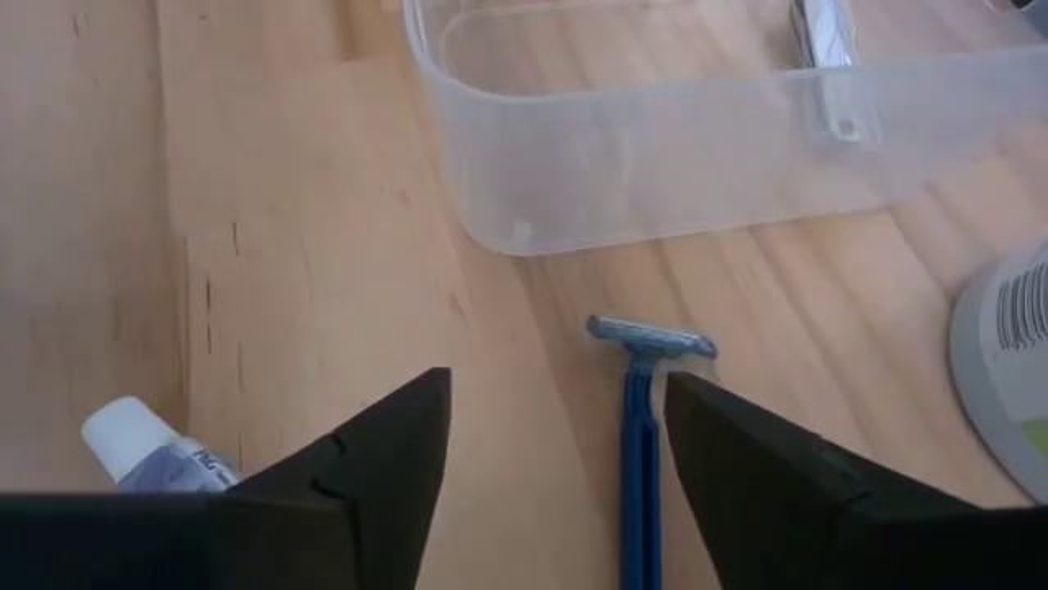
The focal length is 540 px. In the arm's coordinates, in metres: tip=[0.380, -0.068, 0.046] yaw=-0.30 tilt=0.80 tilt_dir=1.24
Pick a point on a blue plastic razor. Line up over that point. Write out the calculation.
Blue plastic razor: at (641, 430)
Spot straight below the gripper: (547, 440)
Gap right in the image ≈ 0.028 m
Gap up in the image ≈ 0.002 m
Image right, in the arm's axes = (cos(yaw), sin(yaw)) = (cos(-0.30), sin(-0.30)) = (0.955, -0.296)
Image up, in the arm's axes = (-sin(yaw), cos(yaw)) = (0.296, 0.955)
Move = gap right × image right + gap up × image up = 0.028 × (0.955, -0.296) + 0.002 × (0.296, 0.955) = (0.027, -0.006) m
Target = tip + move = (0.380, -0.068) + (0.027, -0.006) = (0.407, -0.074) m
Distance to move = √(0.027² + (-0.006)²) = 0.028 m
Already lined up (within 0.02 m)? 0.028 ≥ 0.02, so no
